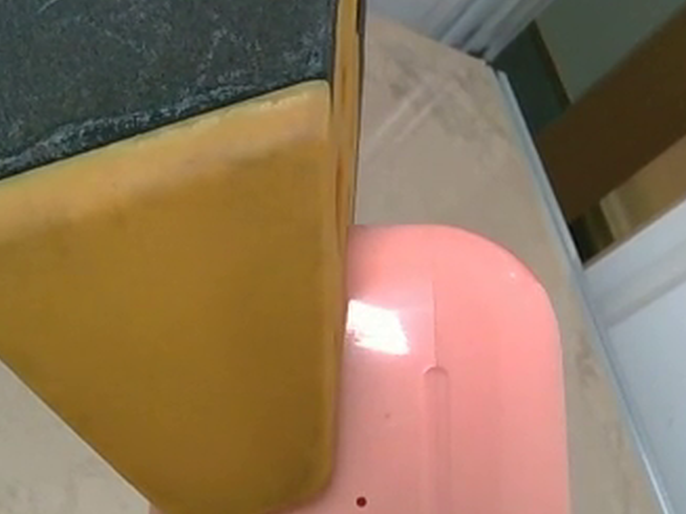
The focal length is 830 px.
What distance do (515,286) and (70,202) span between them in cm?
4.6

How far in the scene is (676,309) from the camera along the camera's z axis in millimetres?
698

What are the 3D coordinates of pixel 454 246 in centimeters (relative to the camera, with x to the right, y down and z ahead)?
(1.2, -0.1, 8.8)

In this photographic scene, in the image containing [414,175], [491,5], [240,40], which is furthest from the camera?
[491,5]

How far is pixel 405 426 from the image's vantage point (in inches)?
3.19

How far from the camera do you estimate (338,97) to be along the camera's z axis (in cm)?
6.9

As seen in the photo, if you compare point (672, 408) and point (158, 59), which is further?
point (672, 408)

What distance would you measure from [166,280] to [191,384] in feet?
0.035

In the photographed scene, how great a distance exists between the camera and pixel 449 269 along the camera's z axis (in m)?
0.086

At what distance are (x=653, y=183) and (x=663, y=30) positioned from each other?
1.152 m

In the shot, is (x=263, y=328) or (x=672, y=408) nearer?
(x=263, y=328)

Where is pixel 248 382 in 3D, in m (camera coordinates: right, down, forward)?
(-0.008, 0.011, 0.073)

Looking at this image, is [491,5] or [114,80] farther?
[491,5]

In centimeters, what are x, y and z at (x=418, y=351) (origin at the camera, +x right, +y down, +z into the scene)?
(0.8, 1.0, 8.3)

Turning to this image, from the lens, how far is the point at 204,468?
0.077 meters

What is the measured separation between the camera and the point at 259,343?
71 mm

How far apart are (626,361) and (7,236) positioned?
728 millimetres

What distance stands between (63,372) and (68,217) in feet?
0.048

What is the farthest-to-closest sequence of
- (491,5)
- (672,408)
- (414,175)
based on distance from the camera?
1. (491,5)
2. (672,408)
3. (414,175)

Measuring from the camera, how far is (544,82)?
113.93 inches

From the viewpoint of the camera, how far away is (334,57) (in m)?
0.065

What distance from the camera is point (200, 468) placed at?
0.252 feet

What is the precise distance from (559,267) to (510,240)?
53 millimetres
